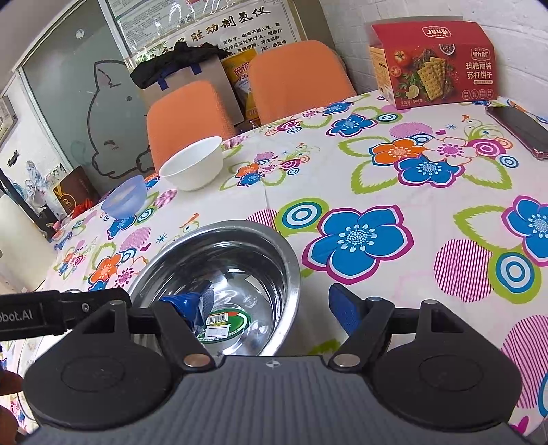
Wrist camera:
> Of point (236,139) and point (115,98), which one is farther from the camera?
Point (115,98) sits farther back.
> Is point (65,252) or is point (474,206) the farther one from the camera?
The farther one is point (65,252).
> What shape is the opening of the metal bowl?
Round
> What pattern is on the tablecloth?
Colourful flowers
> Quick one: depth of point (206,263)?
That's 21.3 cm.
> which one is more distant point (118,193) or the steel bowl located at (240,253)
Point (118,193).
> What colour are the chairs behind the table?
Orange
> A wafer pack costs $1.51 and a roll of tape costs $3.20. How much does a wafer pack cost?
$1.51
